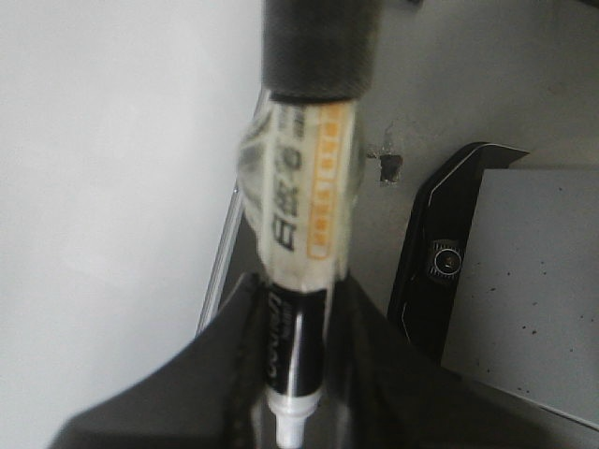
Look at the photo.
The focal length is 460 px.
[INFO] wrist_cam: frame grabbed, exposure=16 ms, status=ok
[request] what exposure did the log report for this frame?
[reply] 16 ms
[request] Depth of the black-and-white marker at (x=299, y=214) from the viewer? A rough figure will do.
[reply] Approximately 4 inches
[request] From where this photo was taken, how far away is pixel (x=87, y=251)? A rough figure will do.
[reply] Approximately 12 inches
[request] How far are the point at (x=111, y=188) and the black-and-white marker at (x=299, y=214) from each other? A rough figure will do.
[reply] Approximately 10 inches
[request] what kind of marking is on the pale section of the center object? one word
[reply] Text
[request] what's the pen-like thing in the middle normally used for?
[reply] It's normally used for writing or drawing.
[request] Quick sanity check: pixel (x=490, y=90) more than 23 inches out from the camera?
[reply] Yes
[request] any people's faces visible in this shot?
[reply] No, there are no faces in view.
